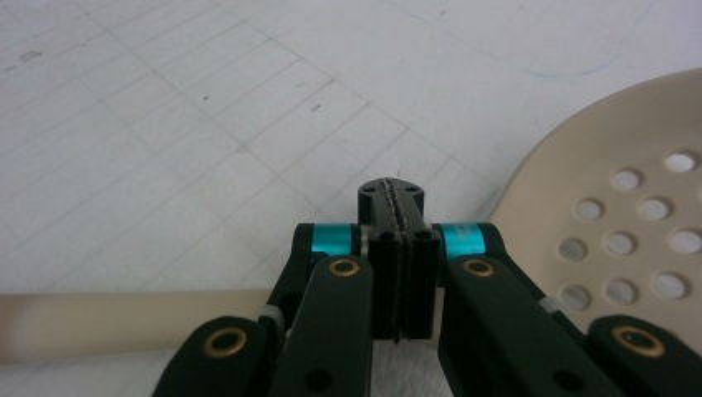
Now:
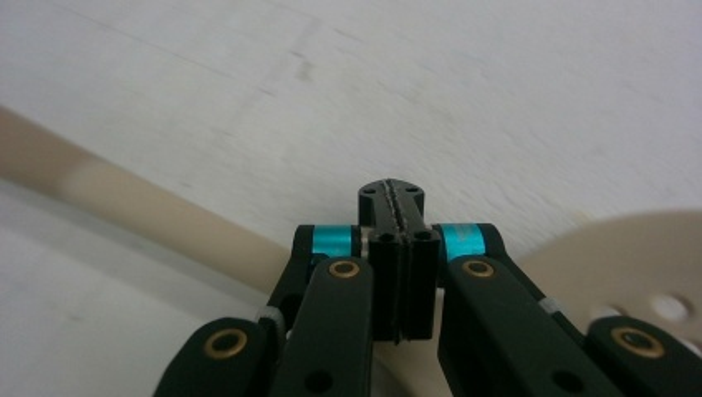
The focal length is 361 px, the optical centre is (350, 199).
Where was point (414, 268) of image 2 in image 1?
on the gripper
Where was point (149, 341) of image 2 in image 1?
out of view
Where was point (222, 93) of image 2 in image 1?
hidden
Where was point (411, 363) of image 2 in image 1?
moved
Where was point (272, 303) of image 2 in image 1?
on the gripper
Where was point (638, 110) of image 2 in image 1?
out of view
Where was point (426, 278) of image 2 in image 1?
on the gripper
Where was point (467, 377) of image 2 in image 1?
on the gripper
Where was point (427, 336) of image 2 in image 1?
on the gripper
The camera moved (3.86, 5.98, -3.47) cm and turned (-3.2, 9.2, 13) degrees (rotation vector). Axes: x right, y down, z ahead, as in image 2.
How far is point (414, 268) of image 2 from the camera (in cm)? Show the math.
Match in image 1: it moves with the camera, so can't triangulate
Estimated depth ≈ 7.5 cm
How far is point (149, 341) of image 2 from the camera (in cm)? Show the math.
Match in image 1: out of view, so can't triangulate
Estimated depth ≈ 9.8 cm
